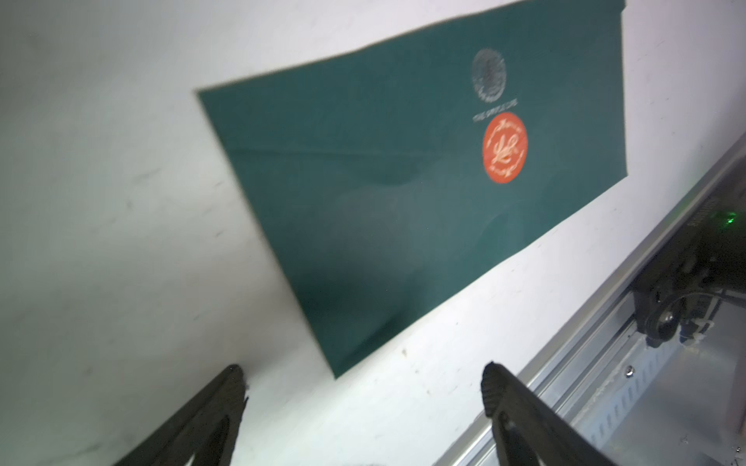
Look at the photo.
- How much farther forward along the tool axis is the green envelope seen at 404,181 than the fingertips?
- Approx. 4 centimetres.
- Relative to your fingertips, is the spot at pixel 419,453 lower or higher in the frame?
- In the frame, the spot at pixel 419,453 appears lower than the fingertips.
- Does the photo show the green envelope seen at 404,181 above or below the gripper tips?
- The green envelope seen at 404,181 appears above the gripper tips in the photo.
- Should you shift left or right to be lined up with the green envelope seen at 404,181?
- It's right for the green envelope seen at 404,181.
